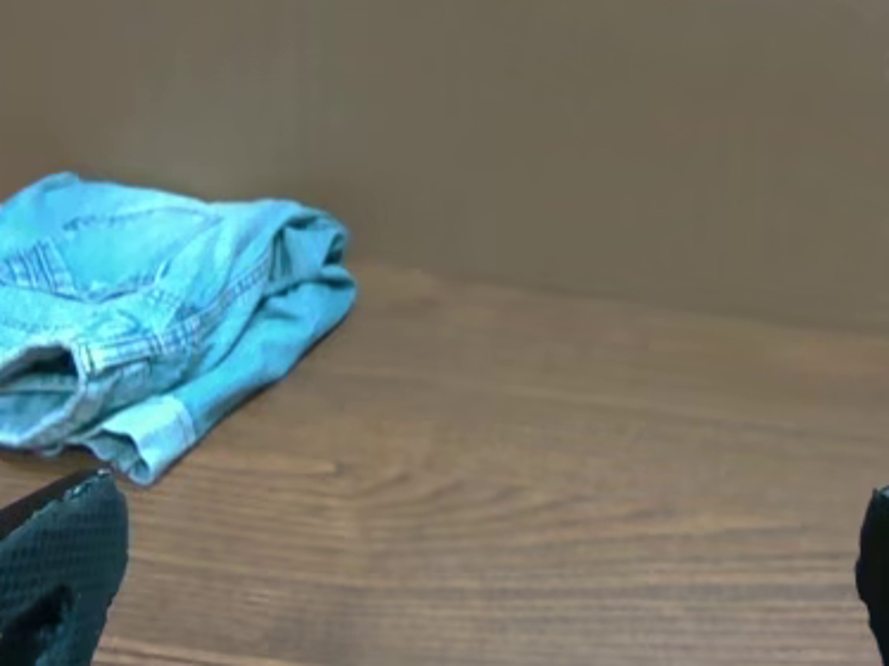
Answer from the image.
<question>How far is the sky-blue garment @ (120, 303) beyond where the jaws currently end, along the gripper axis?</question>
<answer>Roughly 28.7 centimeters.</answer>
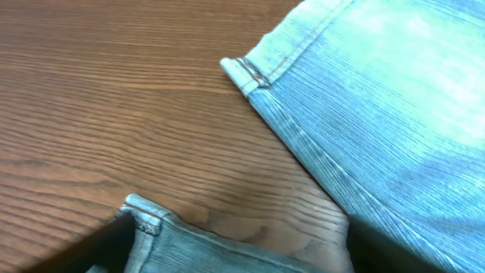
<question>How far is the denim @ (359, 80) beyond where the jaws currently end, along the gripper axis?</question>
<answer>Roughly 11.5 centimeters.</answer>
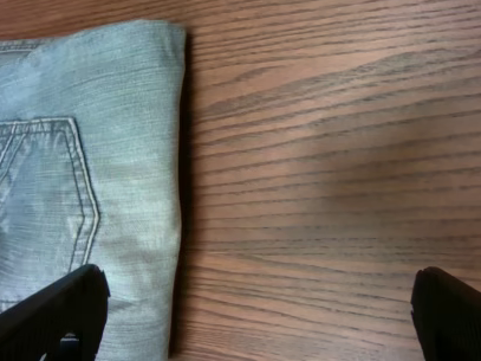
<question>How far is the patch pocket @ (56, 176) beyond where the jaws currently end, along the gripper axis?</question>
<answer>Roughly 14.7 centimeters.</answer>
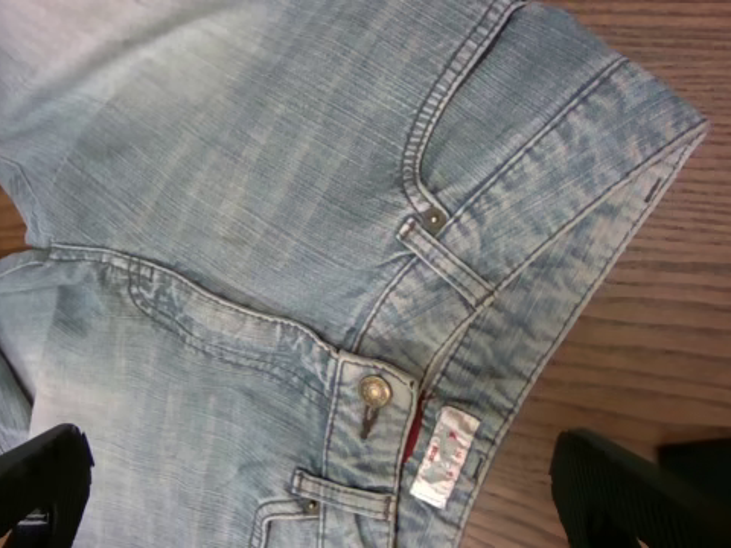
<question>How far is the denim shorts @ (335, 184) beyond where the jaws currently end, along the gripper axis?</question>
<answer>Roughly 18.8 centimeters.</answer>
